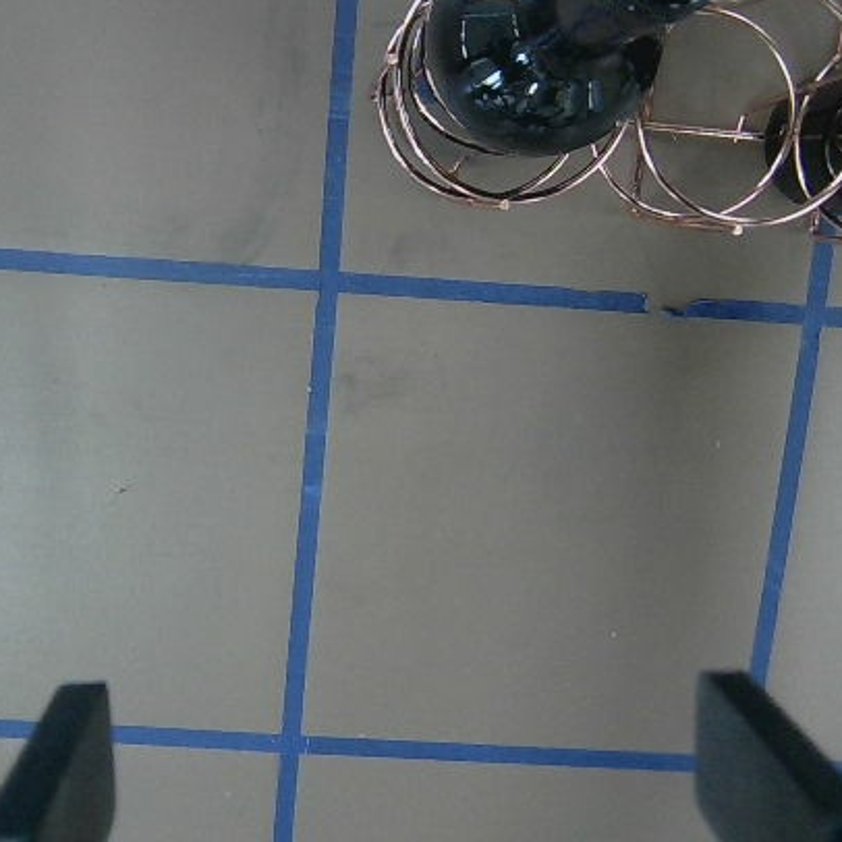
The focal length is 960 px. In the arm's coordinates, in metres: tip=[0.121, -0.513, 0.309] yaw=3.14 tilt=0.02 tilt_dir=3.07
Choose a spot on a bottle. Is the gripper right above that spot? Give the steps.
Bottle: pixel (550, 17)
Where the gripper would land: (340, 404)
Error right in the picture ≈ 0.050 m
Error up in the picture ≈ 0.134 m
Picture right, in the arm's axes = (cos(yaw), sin(yaw)) = (cos(3.14), sin(3.14)) = (-1.000, 0.002)
Picture up, in the arm's axes = (-sin(yaw), cos(yaw)) = (-0.002, -1.000)
Move = error right × picture right + error up × picture up = 0.050 × (-1.000, 0.002) + 0.134 × (-0.002, -1.000) = (-0.050, -0.134) m
New position = tip + move = (0.121, -0.513) + (-0.050, -0.134) = (0.071, -0.647) m
Distance to move = √((-0.050)² + (-0.134)²) = 0.143 m
Lined up (within 0.02 m)? 0.143 ≥ 0.02, so no
